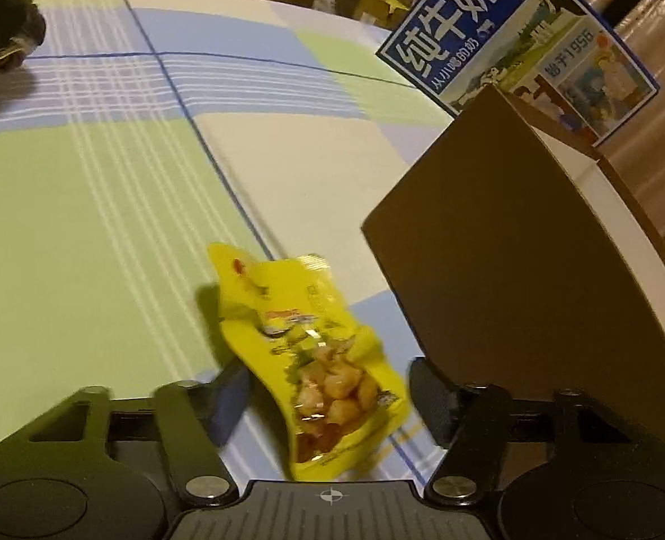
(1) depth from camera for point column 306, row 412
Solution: 5.4 inches.
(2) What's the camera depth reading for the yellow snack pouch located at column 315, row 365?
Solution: 5.7 inches.
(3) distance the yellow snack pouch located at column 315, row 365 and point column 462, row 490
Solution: 3.6 inches.
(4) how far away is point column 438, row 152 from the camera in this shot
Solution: 8.1 inches.
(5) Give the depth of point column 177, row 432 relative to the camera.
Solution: 2.8 inches.
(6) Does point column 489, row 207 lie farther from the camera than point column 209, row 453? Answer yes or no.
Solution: Yes.
